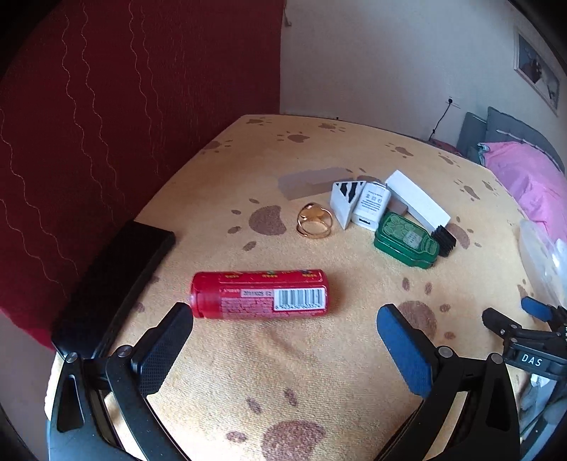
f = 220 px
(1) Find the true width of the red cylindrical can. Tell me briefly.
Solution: 2.9 centimetres
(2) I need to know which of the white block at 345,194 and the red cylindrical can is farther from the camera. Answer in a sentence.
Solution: The white block is farther.
